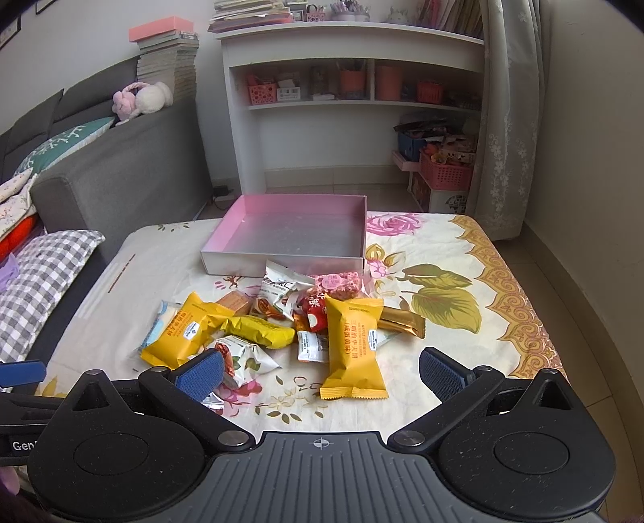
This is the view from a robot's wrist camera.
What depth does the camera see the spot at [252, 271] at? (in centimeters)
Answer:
42.9
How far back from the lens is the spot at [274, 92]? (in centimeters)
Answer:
95.5
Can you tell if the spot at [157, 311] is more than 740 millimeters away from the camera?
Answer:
Nope.
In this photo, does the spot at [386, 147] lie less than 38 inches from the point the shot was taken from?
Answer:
Nope.
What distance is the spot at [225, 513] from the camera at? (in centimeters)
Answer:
3.5
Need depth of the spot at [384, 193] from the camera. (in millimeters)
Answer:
1301
